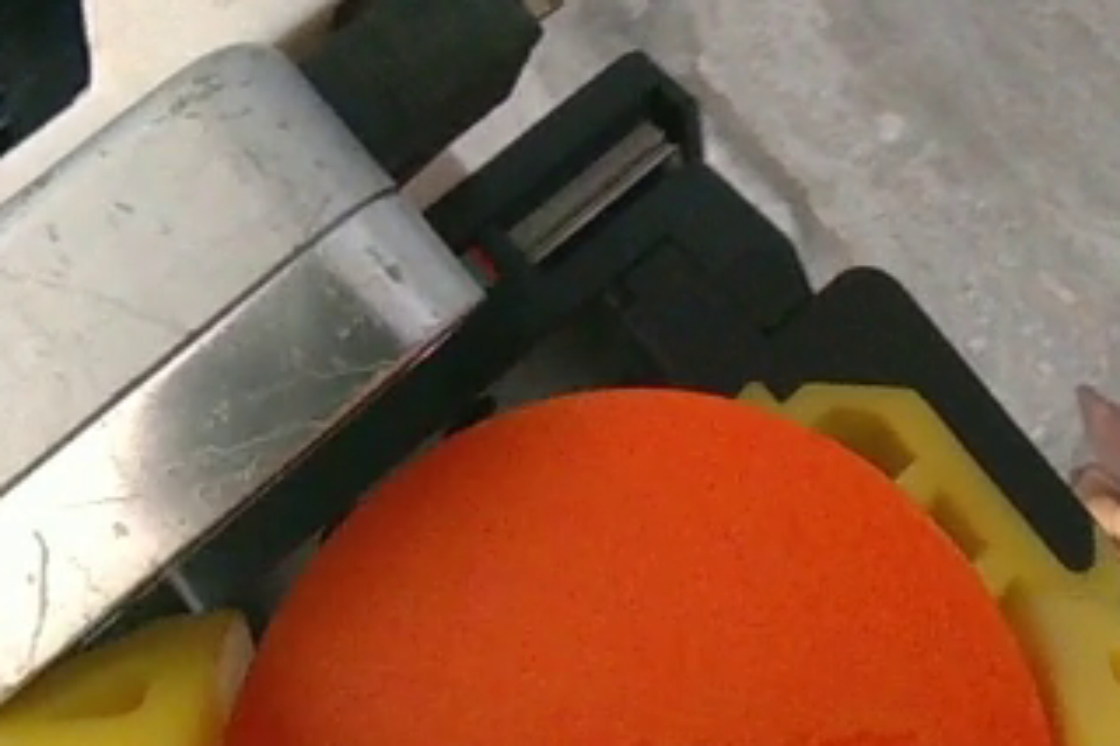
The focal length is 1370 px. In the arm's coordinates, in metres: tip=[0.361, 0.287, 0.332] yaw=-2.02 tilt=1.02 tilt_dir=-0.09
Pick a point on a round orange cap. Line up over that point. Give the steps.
Round orange cap: pixel (631, 716)
Going straight down, the gripper lands at: (625, 694)
Error right in the image ≈ 0.008 m
Error up in the image ≈ -0.003 m
Image right, in the arm's axes = (cos(yaw), sin(yaw)) = (cos(-2.02), sin(-2.02)) = (-0.434, -0.901)
Image up, in the arm's axes = (-sin(yaw), cos(yaw)) = (0.901, -0.434)
Move = error right · image right + error up · image up = 0.008 · (-0.434, -0.901) + (-0.003) · (0.901, -0.434) = (-0.006, -0.006) m
Target = tip + move = (0.361, 0.287) + (-0.006, -0.006) = (0.355, 0.281) m
Length of the move = √((-0.006)² + (-0.006)²) = 0.008 m
Lined up before moving (within 0.02 m)? 0.008 < 0.02, so yes
